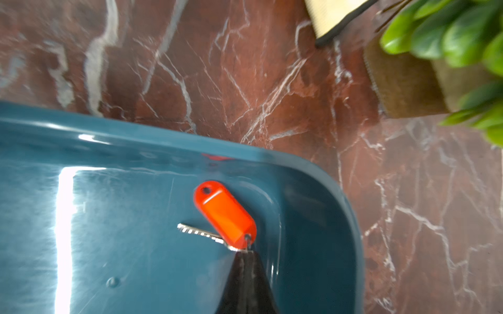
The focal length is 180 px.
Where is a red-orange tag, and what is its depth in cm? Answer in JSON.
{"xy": [224, 213], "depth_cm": 11.8}
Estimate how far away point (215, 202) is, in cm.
11.9
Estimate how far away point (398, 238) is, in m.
0.185
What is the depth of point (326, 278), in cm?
9.6
